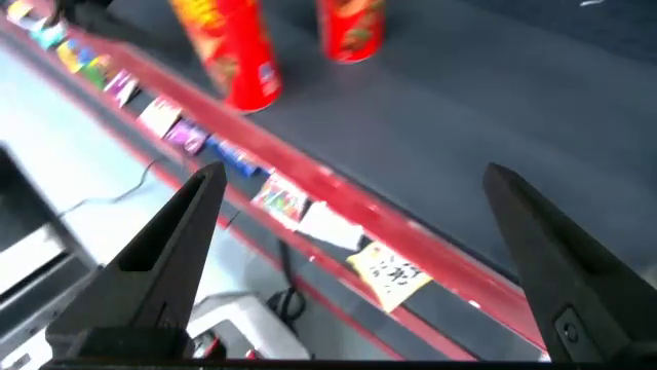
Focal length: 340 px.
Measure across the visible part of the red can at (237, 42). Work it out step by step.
True size ≈ 6.0 cm
Edge pixels: (203, 61), (264, 28)
Size in pixels = sqrt((264 - 203)^2 + (61 - 28)^2) = 69 px
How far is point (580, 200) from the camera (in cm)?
28.5
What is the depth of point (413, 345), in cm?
96.9
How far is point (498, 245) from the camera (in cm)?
27.1
